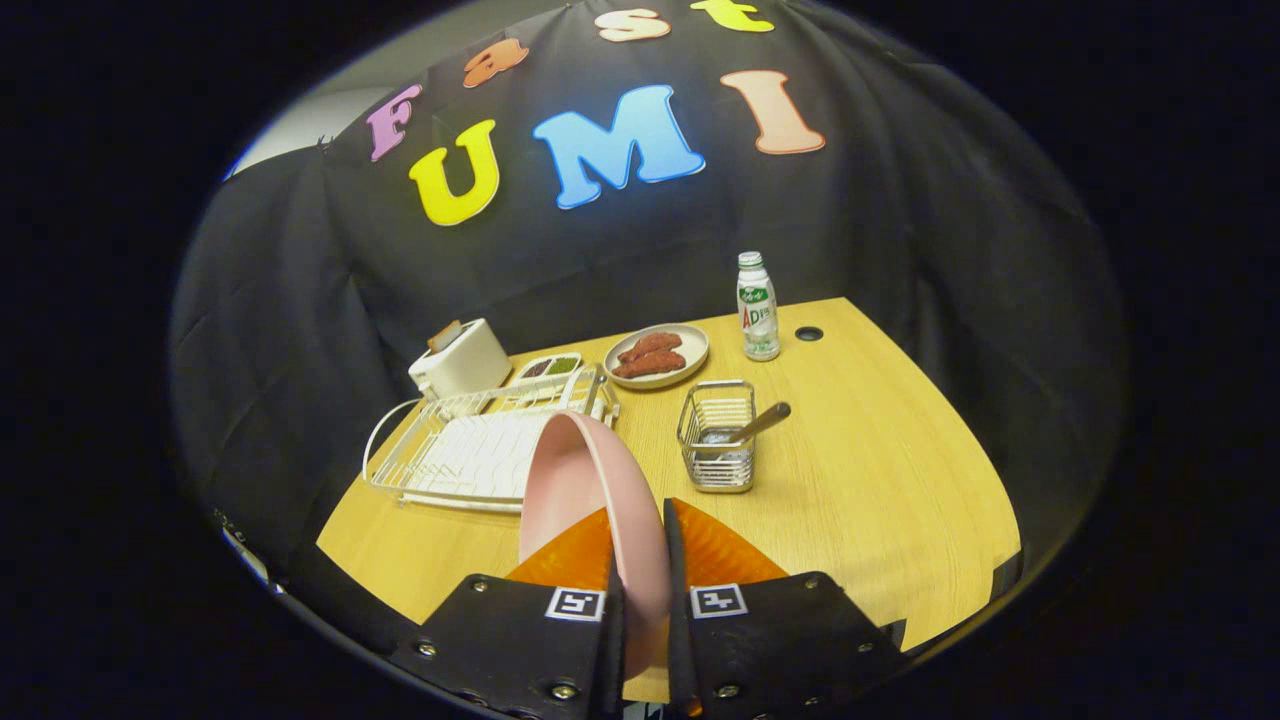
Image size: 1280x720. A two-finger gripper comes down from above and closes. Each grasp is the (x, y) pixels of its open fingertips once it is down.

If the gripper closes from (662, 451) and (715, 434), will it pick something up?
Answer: Yes

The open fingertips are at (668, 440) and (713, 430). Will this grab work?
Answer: Yes

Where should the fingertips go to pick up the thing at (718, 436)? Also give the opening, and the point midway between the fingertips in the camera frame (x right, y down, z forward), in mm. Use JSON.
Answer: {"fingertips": [[691, 453], [763, 436]], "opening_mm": 90, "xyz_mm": [94, 100, 379]}

